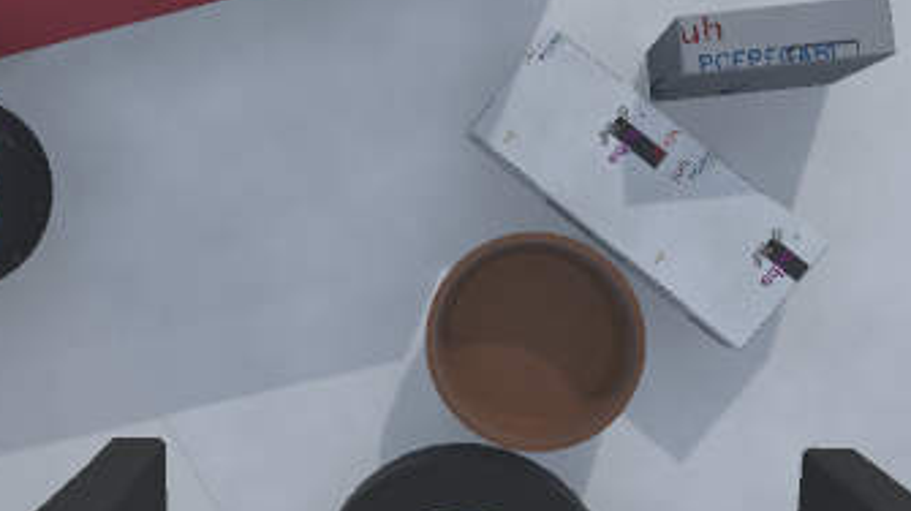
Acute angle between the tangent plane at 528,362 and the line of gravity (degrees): 90
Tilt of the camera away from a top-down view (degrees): 1
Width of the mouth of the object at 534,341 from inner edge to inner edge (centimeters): 7.2
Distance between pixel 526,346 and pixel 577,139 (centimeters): 8.1
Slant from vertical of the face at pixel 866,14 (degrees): 90
